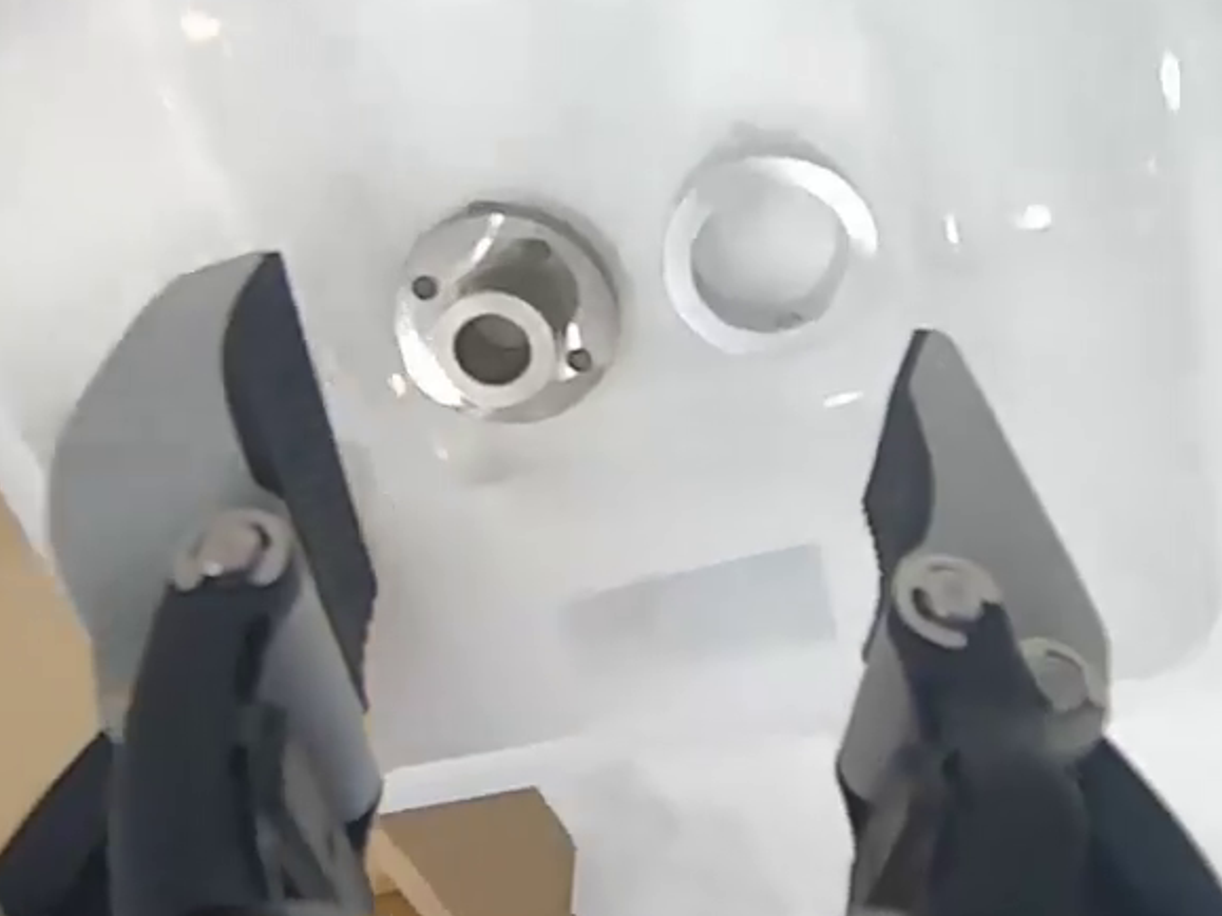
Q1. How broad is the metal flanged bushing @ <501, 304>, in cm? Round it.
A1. 5cm

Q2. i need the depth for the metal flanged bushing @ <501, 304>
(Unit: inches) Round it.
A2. 9in

